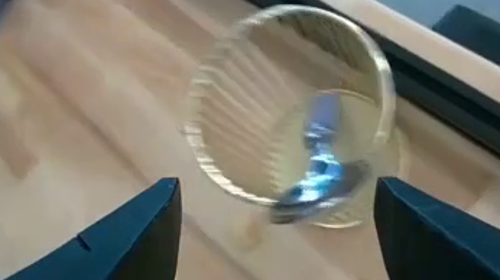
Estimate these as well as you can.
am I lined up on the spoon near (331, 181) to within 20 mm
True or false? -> false
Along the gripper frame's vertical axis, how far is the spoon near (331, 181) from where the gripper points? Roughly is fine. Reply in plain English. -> Move 29 mm down.
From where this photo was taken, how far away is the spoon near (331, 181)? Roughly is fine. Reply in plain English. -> 185 mm.
